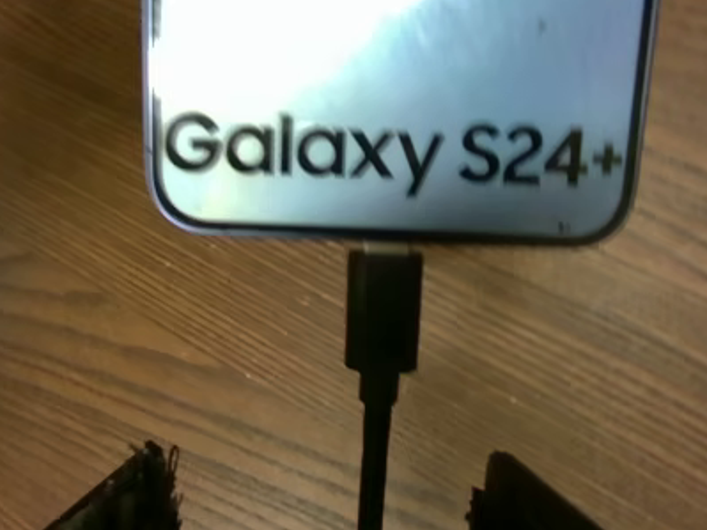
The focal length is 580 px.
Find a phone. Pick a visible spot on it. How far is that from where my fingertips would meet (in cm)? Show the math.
Where the fingertips would meet: at (337, 479), depth ≈ 9.5 cm
Phone: at (397, 93), depth ≈ 8.3 cm
Ahead = object depth - fingertip depth = 8.3 - 9.5 = -1.2 cm
Right of the fingertips ≈ 0.9 cm
Down from the fingertips ≈ -6.0 cm
Total distance = √(ahead² + right² + down²) = √((-1.2)² + 0.9² + (-6.0)²) = 6.2 cm
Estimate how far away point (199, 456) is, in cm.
25.8
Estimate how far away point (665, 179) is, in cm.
21.1
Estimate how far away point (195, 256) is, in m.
0.262
